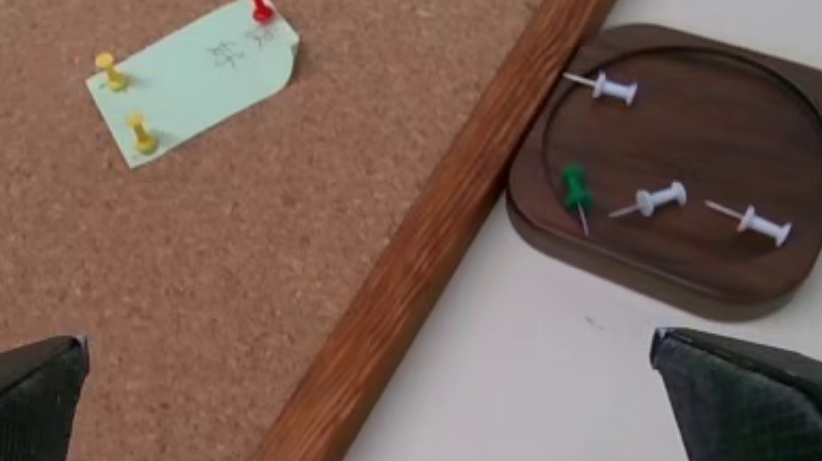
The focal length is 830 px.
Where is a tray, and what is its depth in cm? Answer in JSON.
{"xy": [693, 168], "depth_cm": 24.6}
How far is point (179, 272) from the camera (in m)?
0.261
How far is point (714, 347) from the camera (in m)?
0.090
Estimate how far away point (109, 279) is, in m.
0.265
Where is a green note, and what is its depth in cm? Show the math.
Pixel: (194, 81)
Endpoints: (106, 125), (291, 29)
Size in the image = sqrt((291 - 106)**2 + (125 - 29)**2) = 208 px
Physical size ~ 7.5 cm
Depth = focal length * physical size / size in the image = 830 * 7.5 / 208 = 29.9 cm
